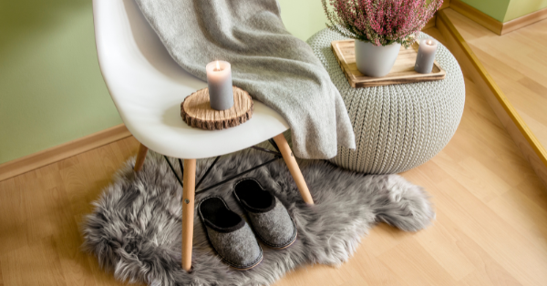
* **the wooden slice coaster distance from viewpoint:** 134 centimeters.
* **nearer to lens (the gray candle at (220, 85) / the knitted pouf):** The gray candle.
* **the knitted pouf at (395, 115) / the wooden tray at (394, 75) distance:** 13 centimeters.
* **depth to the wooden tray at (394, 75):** 163 centimeters.
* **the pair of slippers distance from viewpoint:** 151 centimeters.
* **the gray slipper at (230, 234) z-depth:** 151 centimeters.
